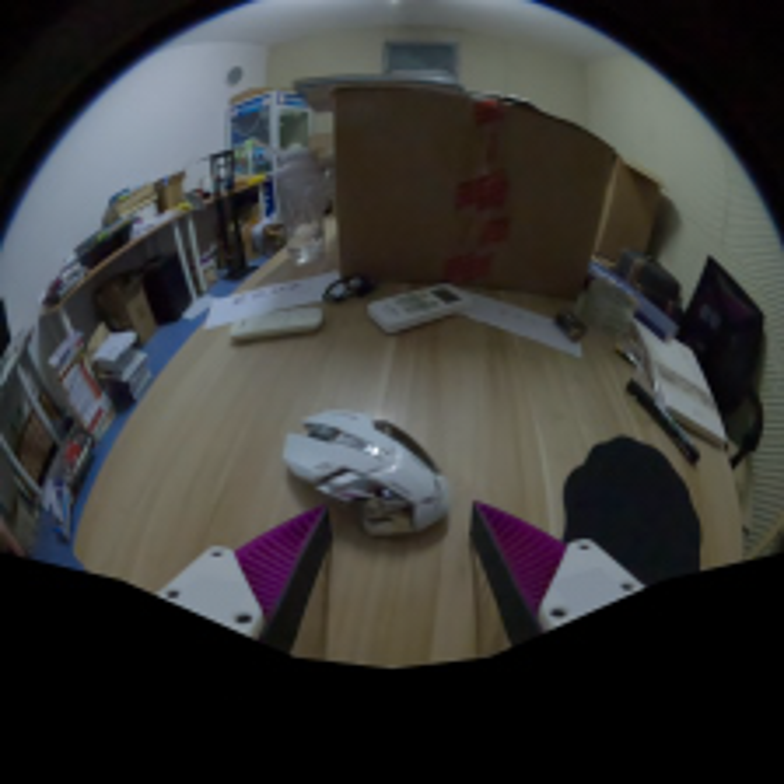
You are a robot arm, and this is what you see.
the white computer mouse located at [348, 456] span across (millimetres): 55
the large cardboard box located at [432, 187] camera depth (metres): 0.339
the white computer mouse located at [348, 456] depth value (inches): 7.4
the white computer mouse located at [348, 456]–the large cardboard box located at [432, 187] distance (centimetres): 35.6
